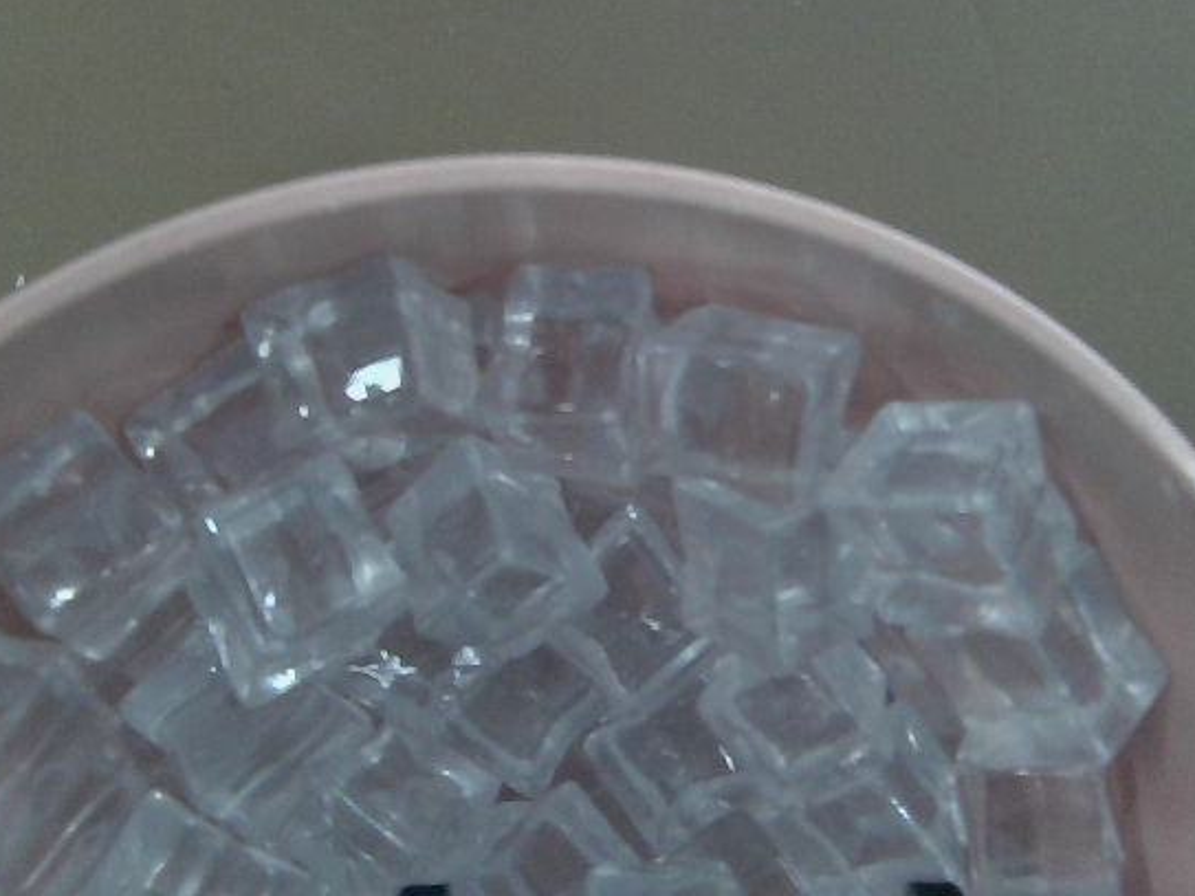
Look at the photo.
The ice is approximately 1 inch in width.
